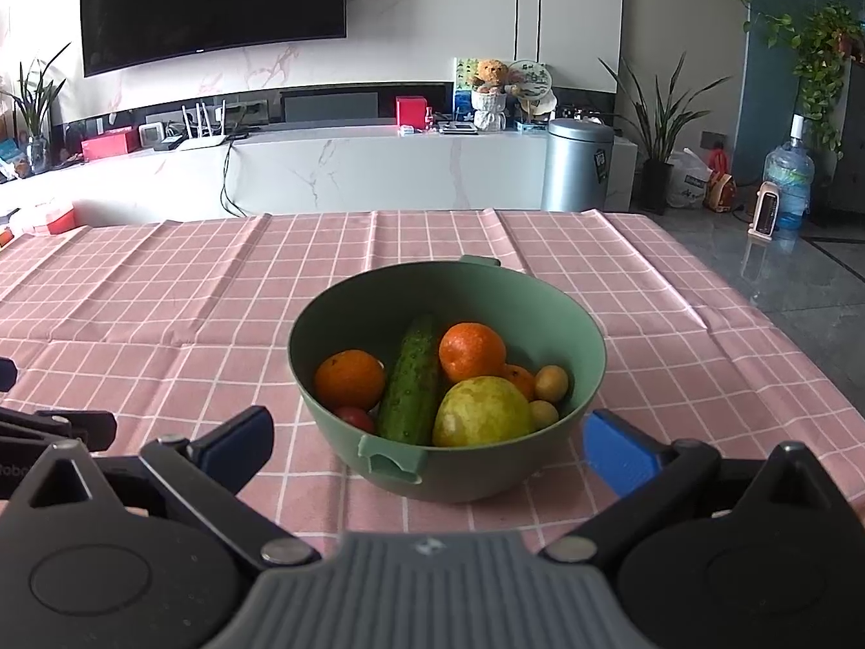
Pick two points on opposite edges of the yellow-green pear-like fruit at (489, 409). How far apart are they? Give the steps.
Physical span ≈ 5.6 cm
Edges: (435, 419), (530, 403)
Apparent span = √((530 - 435)² + (419 - 403)²) = 96 px
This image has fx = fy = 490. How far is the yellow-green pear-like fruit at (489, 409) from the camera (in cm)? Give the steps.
Distance = focal length · physical span / apparent span = 490 · 5.6 / 96 = 28.6 cm
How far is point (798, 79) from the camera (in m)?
1.906
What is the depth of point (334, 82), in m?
1.858
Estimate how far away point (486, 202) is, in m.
1.905
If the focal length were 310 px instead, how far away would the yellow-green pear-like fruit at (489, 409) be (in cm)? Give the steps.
Distance = focal length · physical span / apparent span = 310 · 5.6 / 96 = 18.1 cm
